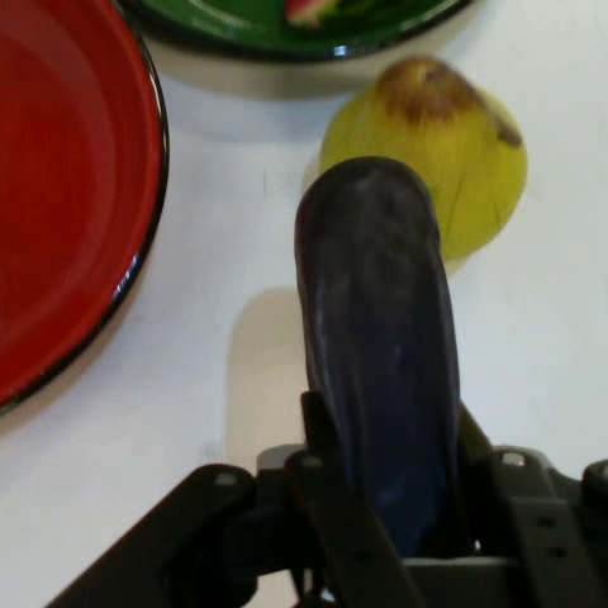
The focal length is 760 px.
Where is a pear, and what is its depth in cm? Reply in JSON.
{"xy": [471, 152], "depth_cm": 26.8}
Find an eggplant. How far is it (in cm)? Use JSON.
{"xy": [376, 356], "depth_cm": 16.0}
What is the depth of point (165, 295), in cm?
32.8
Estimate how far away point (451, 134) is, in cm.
26.6
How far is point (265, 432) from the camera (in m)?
0.312
